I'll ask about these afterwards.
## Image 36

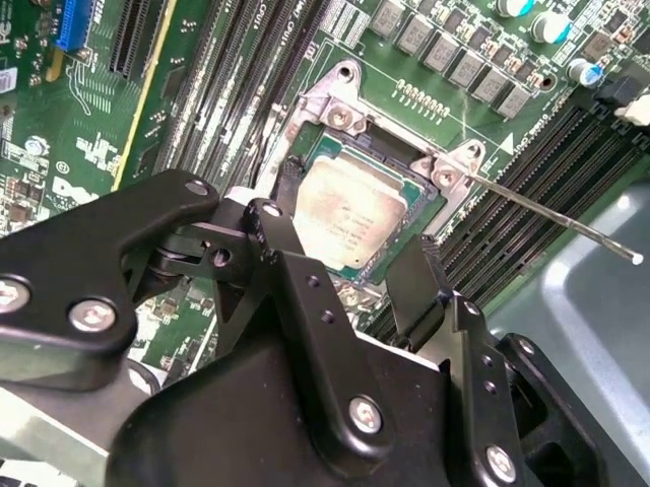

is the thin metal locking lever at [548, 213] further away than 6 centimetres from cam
Yes
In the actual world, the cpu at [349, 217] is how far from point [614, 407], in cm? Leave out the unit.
11.1
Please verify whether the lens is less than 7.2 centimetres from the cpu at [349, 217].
No
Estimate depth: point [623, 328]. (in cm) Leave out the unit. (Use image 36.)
14.2
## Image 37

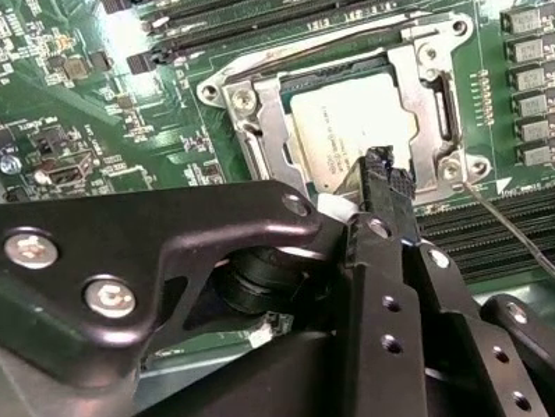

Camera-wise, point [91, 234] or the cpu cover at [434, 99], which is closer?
point [91, 234]
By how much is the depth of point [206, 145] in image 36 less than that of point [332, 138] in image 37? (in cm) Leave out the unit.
5.5
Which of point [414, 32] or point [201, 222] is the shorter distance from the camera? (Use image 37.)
point [201, 222]
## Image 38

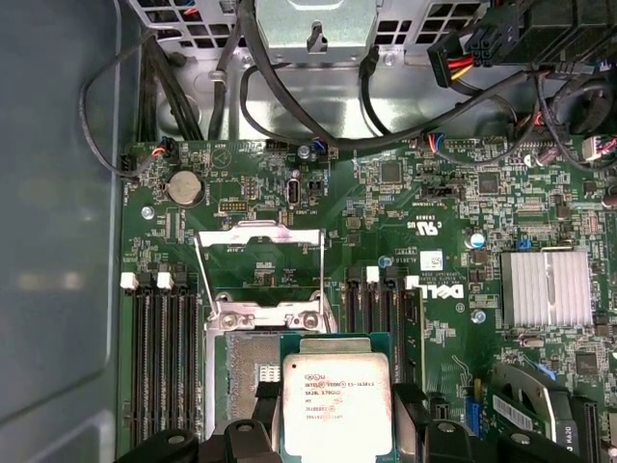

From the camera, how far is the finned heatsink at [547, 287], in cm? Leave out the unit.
20.9
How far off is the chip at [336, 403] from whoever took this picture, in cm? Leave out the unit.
14.5
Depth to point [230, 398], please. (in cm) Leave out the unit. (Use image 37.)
7.3
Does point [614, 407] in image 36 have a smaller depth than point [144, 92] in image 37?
Yes
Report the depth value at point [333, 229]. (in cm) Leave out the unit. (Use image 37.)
12.6
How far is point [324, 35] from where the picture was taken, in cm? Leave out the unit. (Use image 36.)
13.2
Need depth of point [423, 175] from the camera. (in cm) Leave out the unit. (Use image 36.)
15.6
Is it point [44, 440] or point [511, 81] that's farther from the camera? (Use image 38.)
point [511, 81]
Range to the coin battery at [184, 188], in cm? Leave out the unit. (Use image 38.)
22.5
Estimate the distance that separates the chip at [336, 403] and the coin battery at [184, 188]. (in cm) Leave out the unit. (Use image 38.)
14.8
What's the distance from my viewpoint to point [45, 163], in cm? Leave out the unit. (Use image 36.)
16.2
